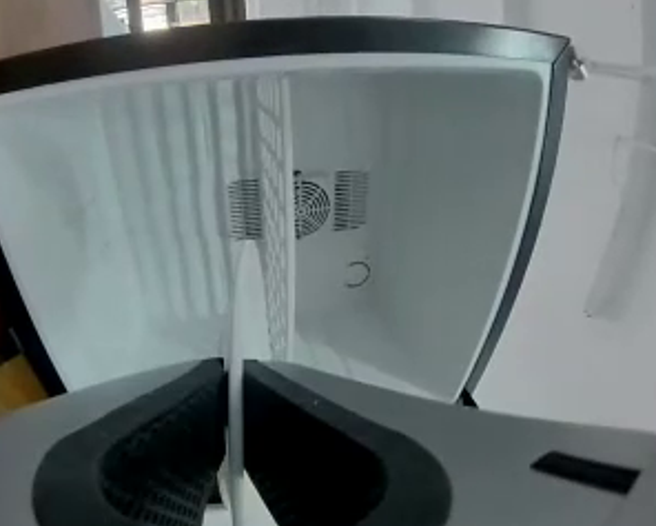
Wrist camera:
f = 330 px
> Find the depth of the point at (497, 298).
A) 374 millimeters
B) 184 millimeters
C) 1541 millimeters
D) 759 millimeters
A
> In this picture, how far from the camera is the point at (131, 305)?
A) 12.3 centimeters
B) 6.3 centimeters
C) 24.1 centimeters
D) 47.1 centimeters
D
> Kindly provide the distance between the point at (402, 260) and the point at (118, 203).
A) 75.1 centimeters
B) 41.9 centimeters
B
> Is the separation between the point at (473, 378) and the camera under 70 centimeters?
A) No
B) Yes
B
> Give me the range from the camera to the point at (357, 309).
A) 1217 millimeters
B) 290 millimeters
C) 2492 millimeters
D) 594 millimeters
D
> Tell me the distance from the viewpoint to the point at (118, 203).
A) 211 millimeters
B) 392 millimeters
B
